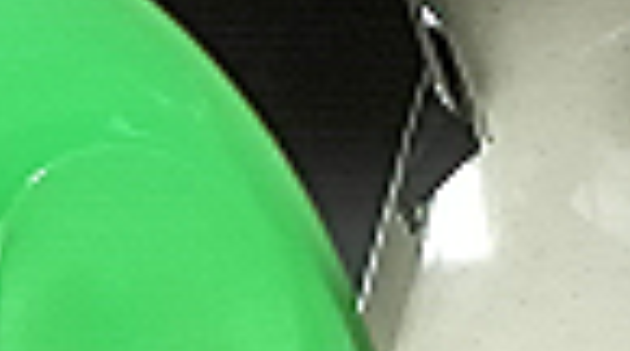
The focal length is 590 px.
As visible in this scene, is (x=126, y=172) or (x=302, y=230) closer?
(x=302, y=230)

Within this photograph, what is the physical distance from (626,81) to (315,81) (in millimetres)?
425

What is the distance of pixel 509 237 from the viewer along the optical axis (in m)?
0.769

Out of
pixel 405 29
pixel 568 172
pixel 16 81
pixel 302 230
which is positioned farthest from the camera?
pixel 568 172

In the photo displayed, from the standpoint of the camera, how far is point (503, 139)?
2.485 ft

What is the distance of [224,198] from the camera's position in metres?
0.157

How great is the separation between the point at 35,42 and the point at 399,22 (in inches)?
13.73

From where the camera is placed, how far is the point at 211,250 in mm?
162

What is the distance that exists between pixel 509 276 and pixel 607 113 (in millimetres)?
224

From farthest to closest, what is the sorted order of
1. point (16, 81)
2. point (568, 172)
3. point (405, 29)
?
point (568, 172), point (405, 29), point (16, 81)

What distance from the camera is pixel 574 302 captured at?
758 mm

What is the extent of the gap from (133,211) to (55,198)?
0.086ft

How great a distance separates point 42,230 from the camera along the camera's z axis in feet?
0.552

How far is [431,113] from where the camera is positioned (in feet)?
1.526

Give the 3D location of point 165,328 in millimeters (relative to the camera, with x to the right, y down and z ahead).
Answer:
(-43, 44, 165)

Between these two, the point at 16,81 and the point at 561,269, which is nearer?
the point at 16,81

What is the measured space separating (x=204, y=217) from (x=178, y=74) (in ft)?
0.142

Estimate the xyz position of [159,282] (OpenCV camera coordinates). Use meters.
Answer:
(-0.045, 0.031, 0.164)

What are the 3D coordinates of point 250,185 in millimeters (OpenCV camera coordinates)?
(-15, 2, 135)

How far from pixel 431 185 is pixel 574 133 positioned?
0.933 ft

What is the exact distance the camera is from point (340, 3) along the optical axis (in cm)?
47.6

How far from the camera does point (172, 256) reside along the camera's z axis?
0.163 m
